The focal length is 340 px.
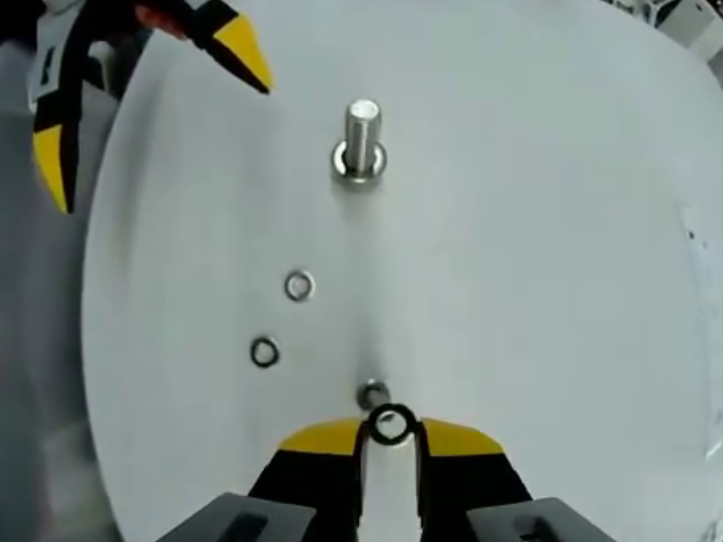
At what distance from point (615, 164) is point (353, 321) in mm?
288

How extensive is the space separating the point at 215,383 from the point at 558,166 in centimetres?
30.8

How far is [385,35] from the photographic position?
0.268 metres

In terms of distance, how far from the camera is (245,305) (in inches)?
8.03

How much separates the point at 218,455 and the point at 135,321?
107 mm

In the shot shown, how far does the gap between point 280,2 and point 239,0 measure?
5.7cm

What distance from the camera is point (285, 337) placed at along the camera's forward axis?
201 mm

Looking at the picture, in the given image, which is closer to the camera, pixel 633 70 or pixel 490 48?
pixel 490 48

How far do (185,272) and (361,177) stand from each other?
0.441ft

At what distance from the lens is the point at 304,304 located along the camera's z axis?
206 millimetres

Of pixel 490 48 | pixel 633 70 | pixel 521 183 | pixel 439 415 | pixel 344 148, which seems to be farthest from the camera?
pixel 633 70

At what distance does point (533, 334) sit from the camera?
0.207 m

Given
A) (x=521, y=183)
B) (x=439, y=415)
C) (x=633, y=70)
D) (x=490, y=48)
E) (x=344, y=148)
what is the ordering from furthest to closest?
(x=633, y=70), (x=490, y=48), (x=521, y=183), (x=344, y=148), (x=439, y=415)

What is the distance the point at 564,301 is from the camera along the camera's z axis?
213mm

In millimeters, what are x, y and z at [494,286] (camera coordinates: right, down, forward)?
(89, 11, 213)

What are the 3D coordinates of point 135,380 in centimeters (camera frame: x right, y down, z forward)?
(-15.8, 7.5, 18.8)

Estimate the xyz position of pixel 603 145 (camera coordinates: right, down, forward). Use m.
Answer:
(0.235, -0.125, 0.252)

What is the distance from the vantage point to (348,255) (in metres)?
0.214

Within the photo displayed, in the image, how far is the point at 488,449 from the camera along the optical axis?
0.079 meters

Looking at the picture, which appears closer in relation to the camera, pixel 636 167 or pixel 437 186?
pixel 437 186

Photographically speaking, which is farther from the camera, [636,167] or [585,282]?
[636,167]

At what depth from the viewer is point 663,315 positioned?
0.214 meters

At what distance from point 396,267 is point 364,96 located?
144mm
